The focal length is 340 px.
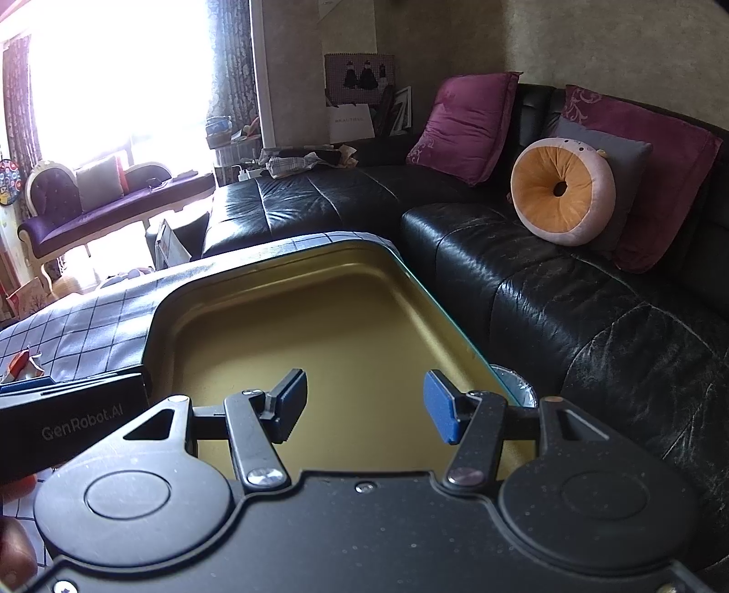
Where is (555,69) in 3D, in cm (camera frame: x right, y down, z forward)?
(89.6, -109.8, 118.0)

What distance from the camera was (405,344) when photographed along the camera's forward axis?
0.234m

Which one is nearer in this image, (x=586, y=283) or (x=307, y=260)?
(x=307, y=260)

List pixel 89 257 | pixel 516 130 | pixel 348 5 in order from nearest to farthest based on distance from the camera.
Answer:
pixel 516 130
pixel 348 5
pixel 89 257

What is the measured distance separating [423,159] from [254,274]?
5.082 feet

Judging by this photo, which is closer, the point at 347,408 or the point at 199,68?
the point at 347,408

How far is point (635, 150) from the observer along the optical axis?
631 millimetres

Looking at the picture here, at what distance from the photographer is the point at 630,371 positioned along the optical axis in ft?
1.494

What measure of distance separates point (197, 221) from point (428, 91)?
161.8 centimetres

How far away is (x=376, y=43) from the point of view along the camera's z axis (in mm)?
2081

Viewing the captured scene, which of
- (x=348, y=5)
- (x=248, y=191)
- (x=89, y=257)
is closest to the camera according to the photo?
(x=248, y=191)

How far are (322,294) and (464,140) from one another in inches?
56.63

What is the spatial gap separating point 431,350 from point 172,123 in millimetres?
2836

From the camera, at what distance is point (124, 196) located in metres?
2.010

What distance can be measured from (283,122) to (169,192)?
939mm

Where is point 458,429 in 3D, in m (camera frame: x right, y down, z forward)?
(0.026, 0.038, 0.091)

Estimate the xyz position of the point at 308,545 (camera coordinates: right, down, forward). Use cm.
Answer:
(-0.9, 3.7, 4.1)

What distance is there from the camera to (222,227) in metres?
1.178

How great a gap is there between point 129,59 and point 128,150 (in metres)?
0.782

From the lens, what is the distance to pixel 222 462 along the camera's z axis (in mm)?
154

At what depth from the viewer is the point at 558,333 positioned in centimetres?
59.6

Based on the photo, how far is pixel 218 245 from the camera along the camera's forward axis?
1050mm

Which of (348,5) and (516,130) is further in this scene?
(348,5)
